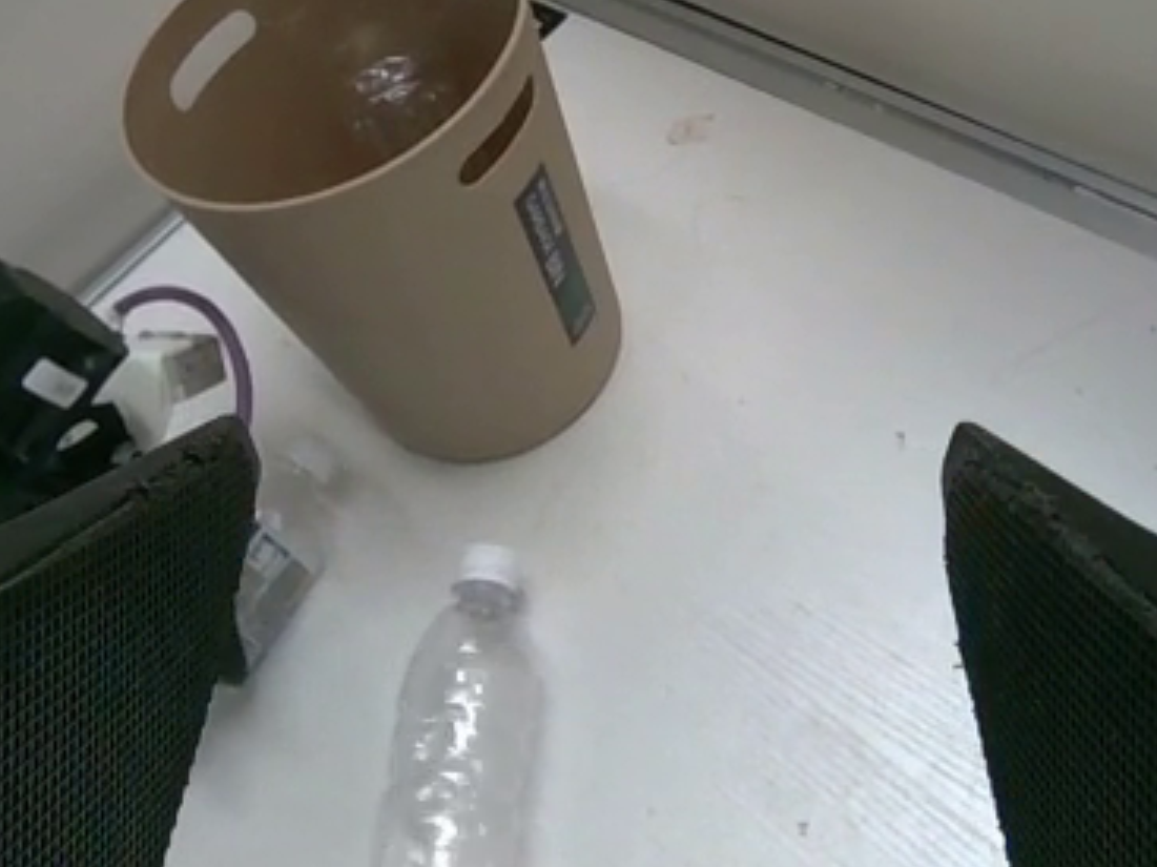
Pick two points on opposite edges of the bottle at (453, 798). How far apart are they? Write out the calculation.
True size ≈ 7.0 cm
Opposite edges: (390, 790), (528, 809)
Apparent size = sqrt((528 - 390)^2 + (809 - 790)^2) = 139 px
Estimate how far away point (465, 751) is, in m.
0.602
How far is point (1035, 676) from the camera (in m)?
0.112
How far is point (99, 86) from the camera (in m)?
0.851
